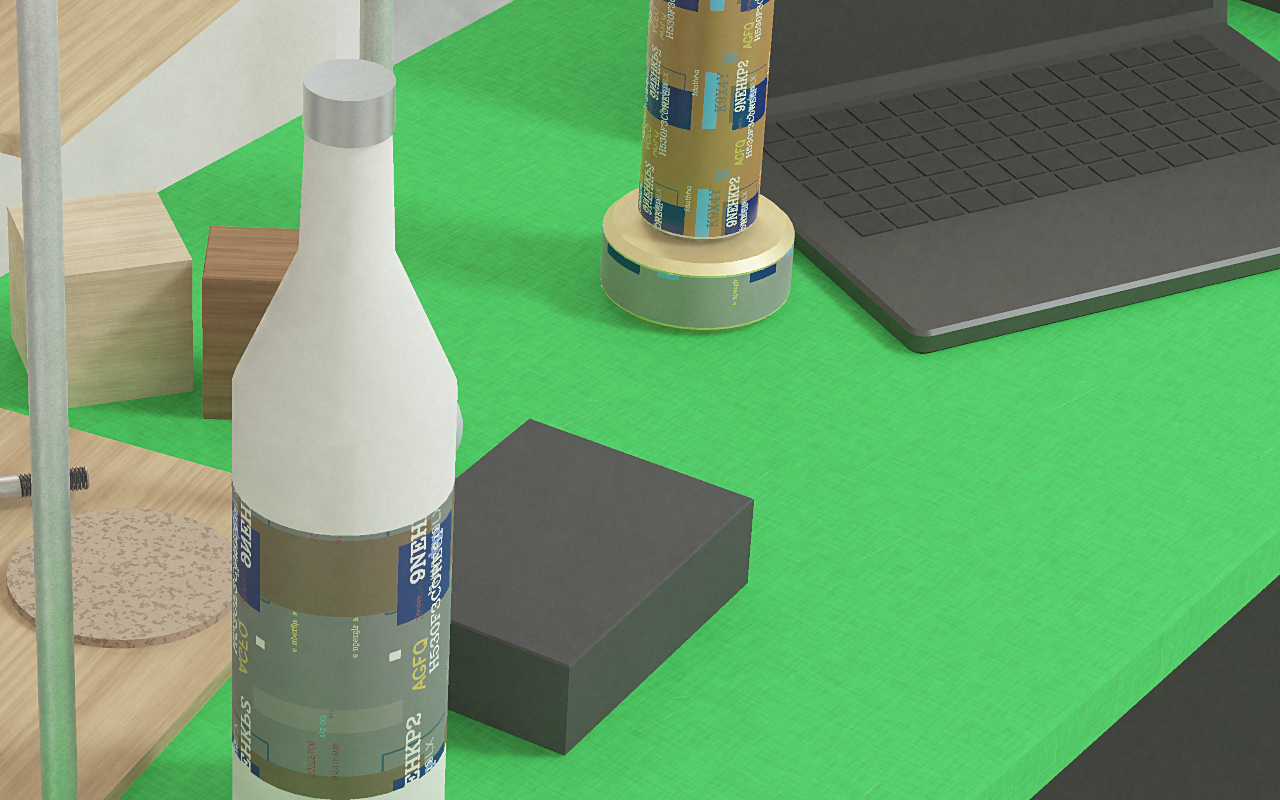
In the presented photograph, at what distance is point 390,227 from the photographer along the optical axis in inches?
52.42

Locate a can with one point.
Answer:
(696, 271)

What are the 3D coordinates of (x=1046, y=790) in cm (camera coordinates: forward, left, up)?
(239.7, -24.0, -23.0)

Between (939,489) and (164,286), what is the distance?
0.332 metres

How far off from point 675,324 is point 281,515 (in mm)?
442

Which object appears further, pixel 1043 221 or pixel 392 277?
pixel 1043 221

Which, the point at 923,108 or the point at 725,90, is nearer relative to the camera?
the point at 725,90

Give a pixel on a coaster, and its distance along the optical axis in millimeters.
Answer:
(136, 578), 1574 millimeters

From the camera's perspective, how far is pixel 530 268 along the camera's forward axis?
181.9 centimetres

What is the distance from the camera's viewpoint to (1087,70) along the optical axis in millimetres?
1990

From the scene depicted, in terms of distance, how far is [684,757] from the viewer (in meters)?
1.512

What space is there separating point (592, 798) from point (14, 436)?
1.065 feet

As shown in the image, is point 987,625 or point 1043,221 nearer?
point 987,625

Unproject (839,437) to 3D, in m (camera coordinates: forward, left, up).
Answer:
(1.710, -0.084, -0.016)

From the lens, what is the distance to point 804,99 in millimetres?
1938

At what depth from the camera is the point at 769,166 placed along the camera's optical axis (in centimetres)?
188.8

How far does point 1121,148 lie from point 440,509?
0.638 metres

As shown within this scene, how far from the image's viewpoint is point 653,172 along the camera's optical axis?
1.764 m

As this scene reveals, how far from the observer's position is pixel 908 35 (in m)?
1.955
